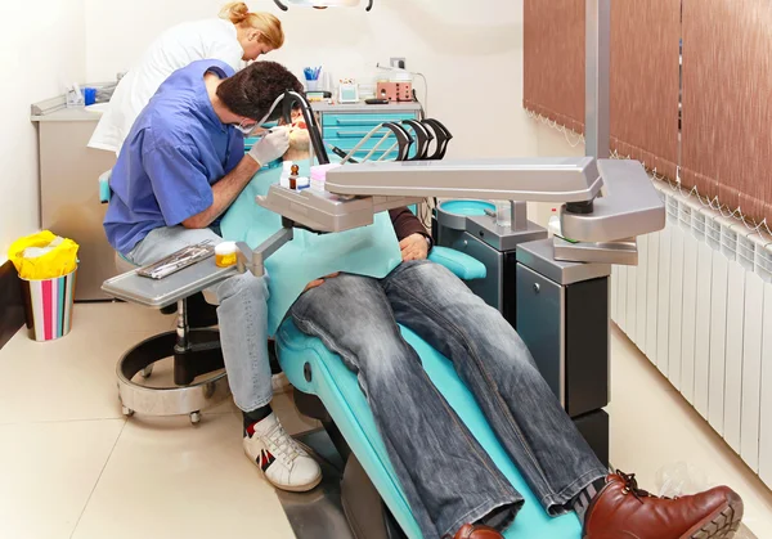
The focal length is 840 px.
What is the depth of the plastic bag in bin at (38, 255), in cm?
345.3
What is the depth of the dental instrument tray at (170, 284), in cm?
194.0
